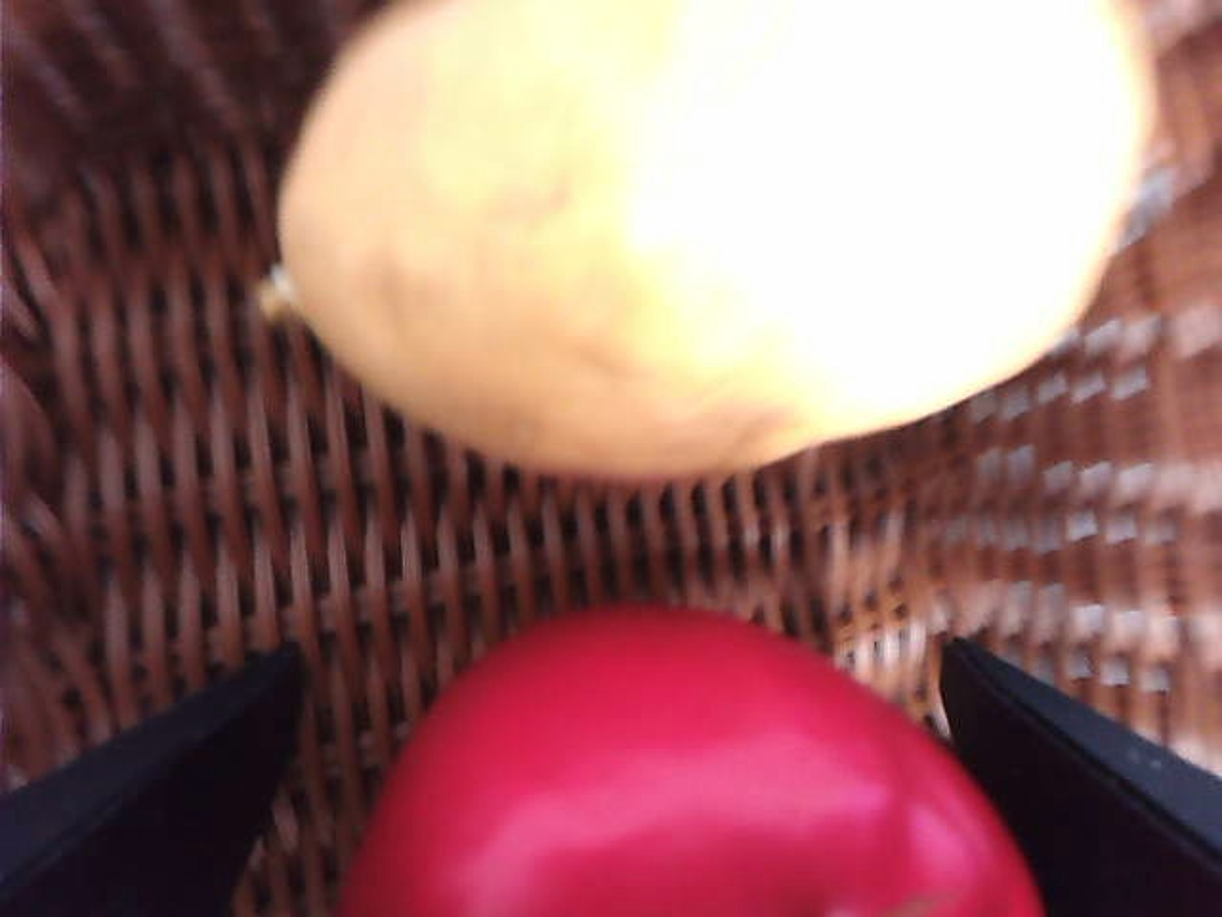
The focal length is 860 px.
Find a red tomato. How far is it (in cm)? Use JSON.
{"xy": [638, 763], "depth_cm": 8.0}
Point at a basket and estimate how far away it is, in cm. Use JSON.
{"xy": [214, 501], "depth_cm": 13.1}
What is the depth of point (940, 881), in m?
0.078
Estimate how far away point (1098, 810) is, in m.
0.086
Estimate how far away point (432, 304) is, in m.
0.085
